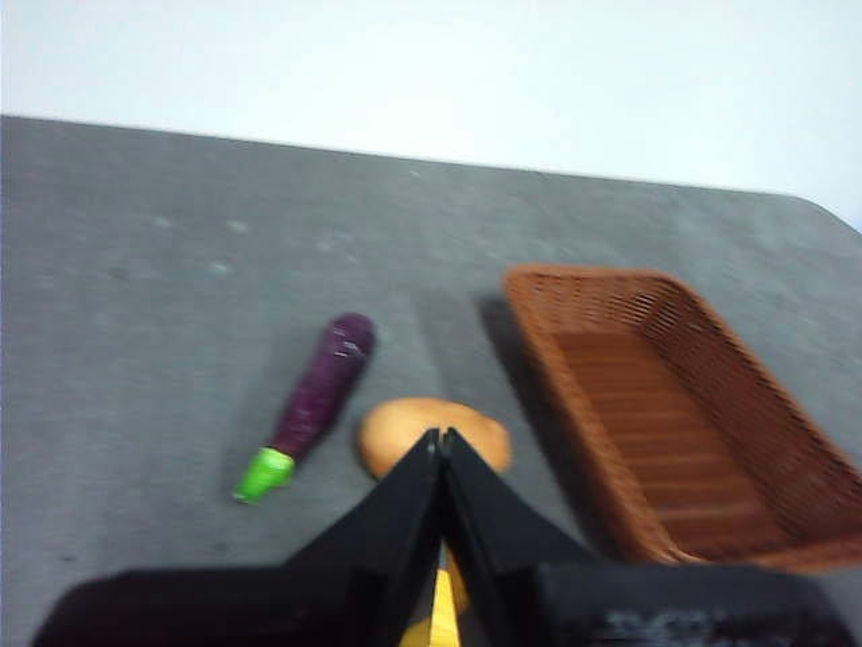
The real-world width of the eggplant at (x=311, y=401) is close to 3 centimetres.
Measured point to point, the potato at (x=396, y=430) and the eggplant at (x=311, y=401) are 6 centimetres apart.
